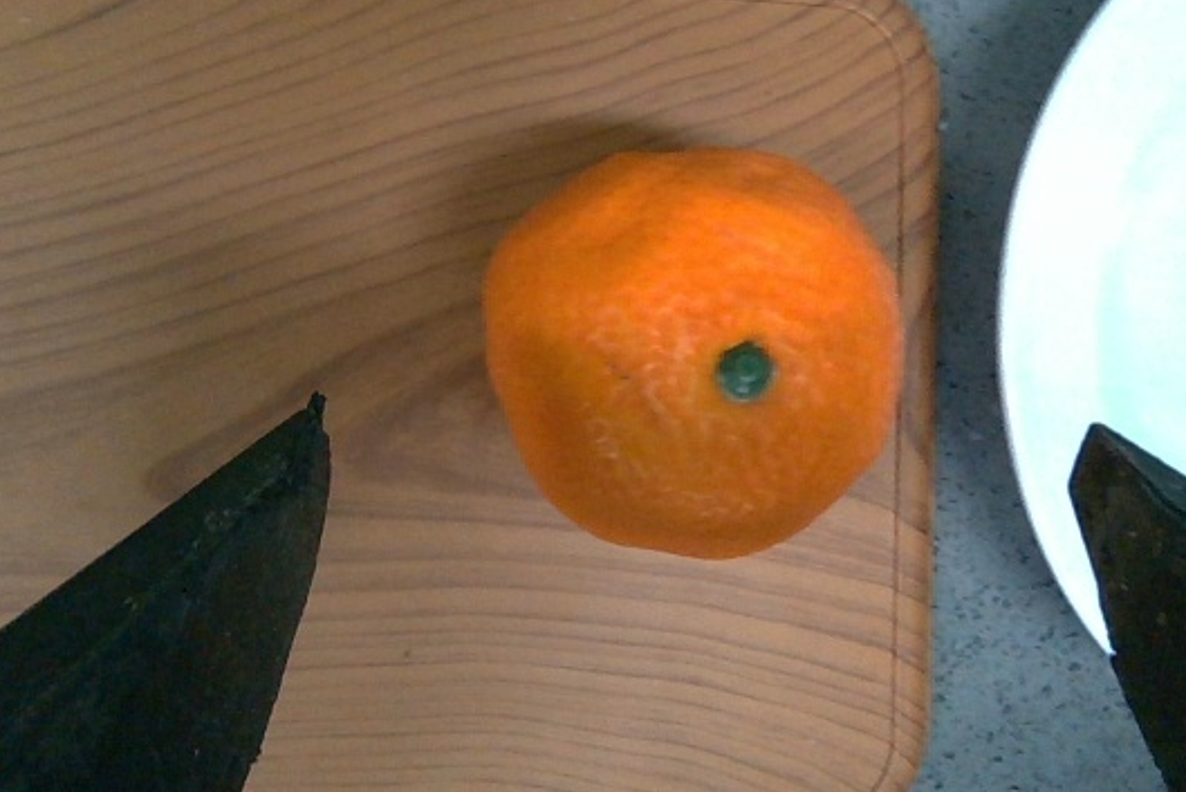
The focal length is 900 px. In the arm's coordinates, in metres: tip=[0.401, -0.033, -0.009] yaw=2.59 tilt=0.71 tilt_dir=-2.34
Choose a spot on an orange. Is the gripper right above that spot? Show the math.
Orange: at (691, 351)
Going straight down, the gripper lands at: (645, 444)
Error right in the picture ~ 0.006 m
Error up in the picture ~ 0.013 m
Picture right, in the arm's axes = (cos(yaw), sin(yaw)) = (cos(2.59), sin(2.59)) = (-0.852, 0.524)
Picture up, in the arm's axes = (-sin(yaw), cos(yaw)) = (-0.524, -0.852)
Move = error right * picture right + error up * picture up = 0.006 * (-0.852, 0.524) + 0.013 * (-0.524, -0.852) = (-0.012, -0.008) m
Target = tip + move = (0.401, -0.033) + (-0.012, -0.008) = (0.389, -0.041) m
Distance to move = sqrt((-0.012)**2 + (-0.008)**2) = 0.014 m
Lined up (within 0.02 m)? 0.014 < 0.02, so yes
